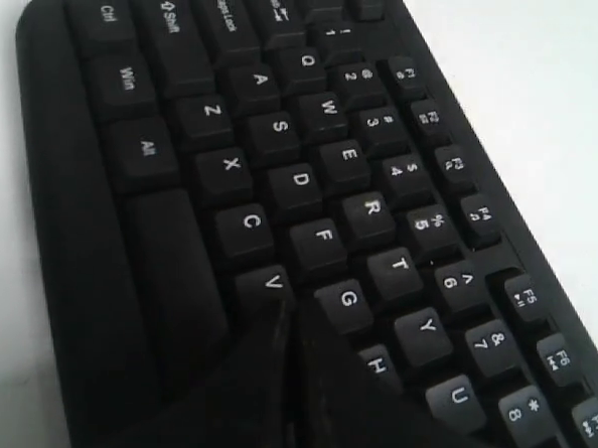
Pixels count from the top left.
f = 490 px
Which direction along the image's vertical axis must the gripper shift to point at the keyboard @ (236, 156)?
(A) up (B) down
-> A
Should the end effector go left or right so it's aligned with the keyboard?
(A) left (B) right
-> A
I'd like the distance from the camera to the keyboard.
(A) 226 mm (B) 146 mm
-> B
